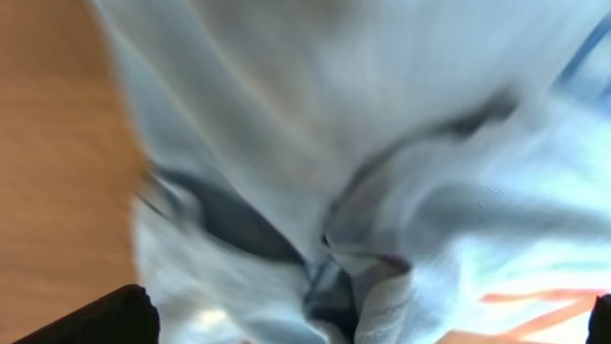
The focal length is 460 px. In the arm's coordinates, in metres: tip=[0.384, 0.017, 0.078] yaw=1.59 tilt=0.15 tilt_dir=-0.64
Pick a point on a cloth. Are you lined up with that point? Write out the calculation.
Cloth: pixel (448, 124)
Spot straight below the gripper: (391, 114)
Gap right in the picture: about 0.021 m
Gap up in the picture: about -0.002 m
Picture right, in the arm's axes = (cos(yaw), sin(yaw)) = (cos(1.59), sin(1.59)) = (-0.019, 1.000)
Picture up, in the arm's axes = (-sin(yaw), cos(yaw)) = (-1.000, -0.019)
Move = gap right * picture right + gap up * picture up = 0.021 * (-0.019, 1.000) + (-0.002) * (-1.000, -0.019) = (0.002, 0.021) m
Goal = tip + move = (0.384, 0.017) + (0.002, 0.021) = (0.386, 0.038) m
Distance to move = sqrt(0.002^2 + 0.021^2) = 0.021 m
Lined up (within 0.02 m)? 0.021 >= 0.02, so no
